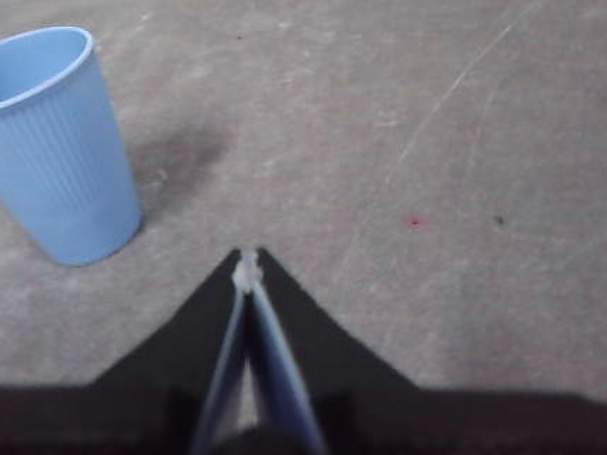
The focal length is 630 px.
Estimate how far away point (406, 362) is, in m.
0.242
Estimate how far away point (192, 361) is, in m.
0.085
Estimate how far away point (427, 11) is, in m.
0.471
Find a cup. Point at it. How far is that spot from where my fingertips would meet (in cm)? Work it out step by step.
Where the fingertips would meet: pixel (248, 264), depth ≈ 13.4 cm
Cup: pixel (23, 107), depth ≈ 27.3 cm
Forward = object depth − fingertip depth = 27.3 − 13.4 = 13.9 cm
Right of the fingertips ≈ -9.7 cm
Down from the fingertips ≈ -4.1 cm
Total distance = √(forward² + right² + down²) = √(13.9² + (-9.7)² + (-4.1)²) = 17.4 cm
